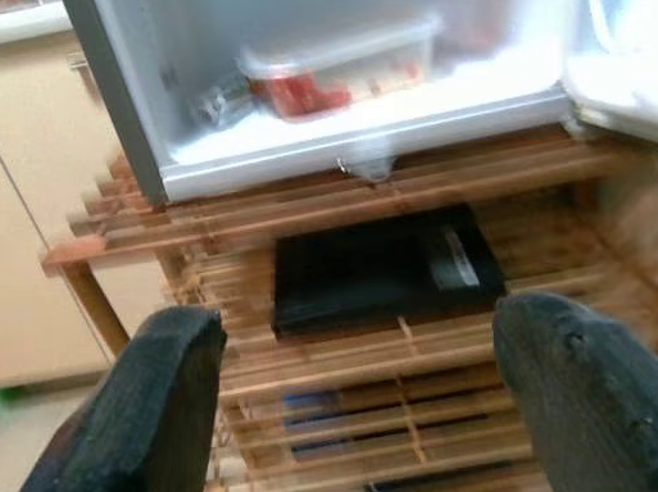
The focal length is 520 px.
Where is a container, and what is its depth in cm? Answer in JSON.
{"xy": [331, 65], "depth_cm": 47.1}
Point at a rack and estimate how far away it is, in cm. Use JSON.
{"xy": [312, 449], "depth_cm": 76.8}
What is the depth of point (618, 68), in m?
0.289
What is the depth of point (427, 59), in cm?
49.2
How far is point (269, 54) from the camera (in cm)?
47.6
